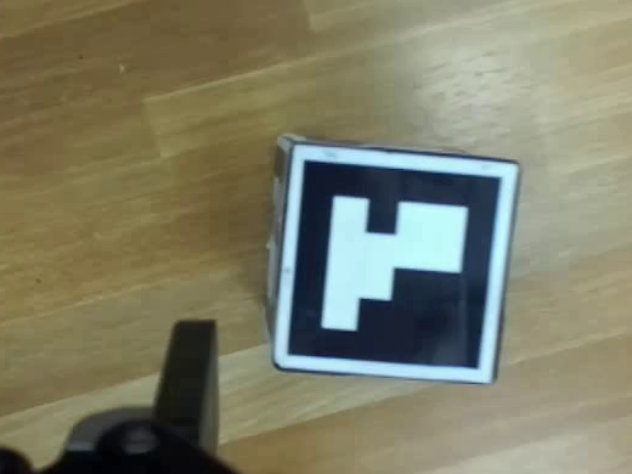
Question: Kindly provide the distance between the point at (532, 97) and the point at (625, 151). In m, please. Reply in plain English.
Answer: A straight line from the point at (532, 97) to the point at (625, 151) would be 0.033 m long.

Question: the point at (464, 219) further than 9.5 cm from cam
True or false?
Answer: True.

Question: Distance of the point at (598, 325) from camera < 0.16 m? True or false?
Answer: False.

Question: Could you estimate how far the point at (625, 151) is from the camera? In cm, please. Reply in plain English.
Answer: The distance between the lens and the point at (625, 151) is 27.3 cm.

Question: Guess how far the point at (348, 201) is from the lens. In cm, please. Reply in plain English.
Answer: Looking through the camera, the point at (348, 201) is about 20.4 cm away.

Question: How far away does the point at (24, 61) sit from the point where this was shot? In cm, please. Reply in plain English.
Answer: The estimated depth of the point at (24, 61) from the camera is 25.4 cm.

